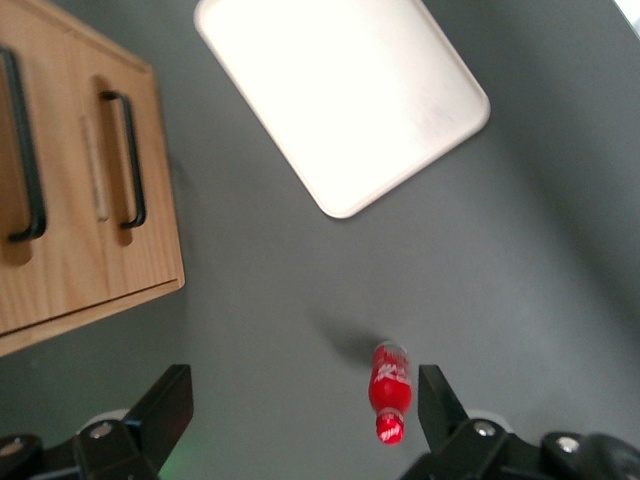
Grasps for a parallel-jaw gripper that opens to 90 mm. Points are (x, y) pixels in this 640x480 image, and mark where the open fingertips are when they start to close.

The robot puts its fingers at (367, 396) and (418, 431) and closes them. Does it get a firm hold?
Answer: Yes

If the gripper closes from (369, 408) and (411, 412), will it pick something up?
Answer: Yes

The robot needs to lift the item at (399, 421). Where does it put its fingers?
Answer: [[367, 408], [413, 411]]

